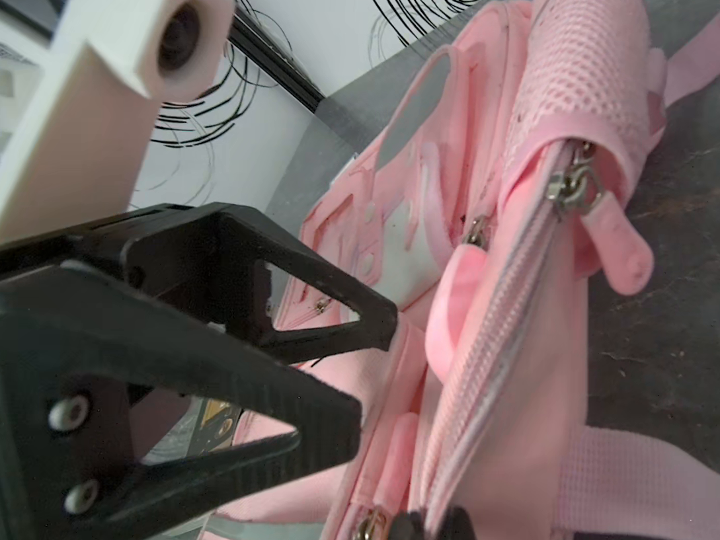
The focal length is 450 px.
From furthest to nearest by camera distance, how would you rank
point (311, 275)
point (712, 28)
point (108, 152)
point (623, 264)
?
point (712, 28)
point (311, 275)
point (108, 152)
point (623, 264)

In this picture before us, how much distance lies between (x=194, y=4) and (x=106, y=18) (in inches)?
0.82

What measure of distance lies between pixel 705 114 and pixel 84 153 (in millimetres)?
291

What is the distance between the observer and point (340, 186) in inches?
13.97

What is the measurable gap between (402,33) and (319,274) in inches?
25.37

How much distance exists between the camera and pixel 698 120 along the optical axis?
9.01 inches

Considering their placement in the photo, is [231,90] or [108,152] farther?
[231,90]

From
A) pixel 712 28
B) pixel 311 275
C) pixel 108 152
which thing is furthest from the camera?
pixel 712 28

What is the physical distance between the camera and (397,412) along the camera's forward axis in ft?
0.50

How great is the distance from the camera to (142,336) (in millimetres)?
105

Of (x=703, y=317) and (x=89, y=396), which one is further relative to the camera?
(x=703, y=317)

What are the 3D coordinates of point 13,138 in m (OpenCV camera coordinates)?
(-0.082, -0.030, 0.123)

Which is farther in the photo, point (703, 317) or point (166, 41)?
point (703, 317)

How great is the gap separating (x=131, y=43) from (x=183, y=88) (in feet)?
0.07

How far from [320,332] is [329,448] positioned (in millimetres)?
76

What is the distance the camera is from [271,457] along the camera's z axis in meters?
0.11

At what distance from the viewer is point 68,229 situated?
143 millimetres

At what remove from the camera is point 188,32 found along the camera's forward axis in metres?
0.13

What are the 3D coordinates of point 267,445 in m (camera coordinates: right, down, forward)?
(-0.022, 0.042, 0.117)

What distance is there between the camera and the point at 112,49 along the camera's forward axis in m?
0.12

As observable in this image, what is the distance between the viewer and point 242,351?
0.11m

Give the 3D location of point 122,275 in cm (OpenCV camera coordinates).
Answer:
(-6.4, 0.2, 13.5)
